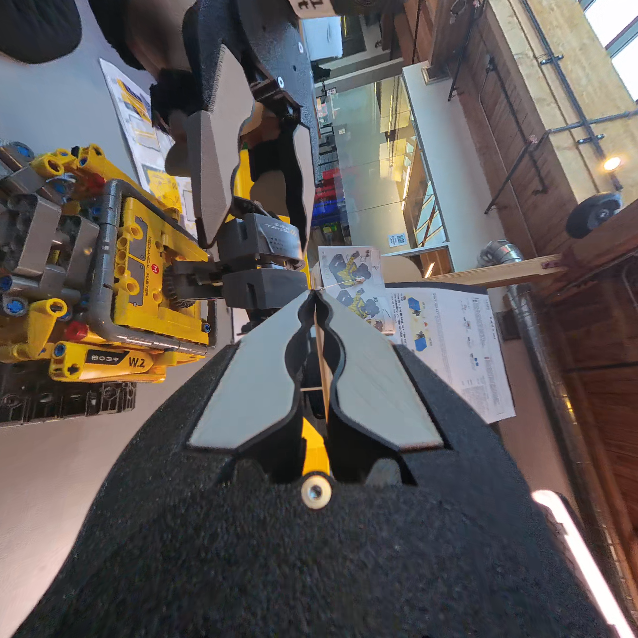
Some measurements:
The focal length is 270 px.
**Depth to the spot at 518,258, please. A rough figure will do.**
298 cm

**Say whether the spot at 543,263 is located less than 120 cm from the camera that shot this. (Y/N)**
N

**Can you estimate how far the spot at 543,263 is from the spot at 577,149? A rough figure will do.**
139 cm

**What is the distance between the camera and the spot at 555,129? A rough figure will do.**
286 cm

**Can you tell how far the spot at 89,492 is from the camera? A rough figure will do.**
21 cm

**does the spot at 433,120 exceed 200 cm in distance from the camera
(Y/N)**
Y

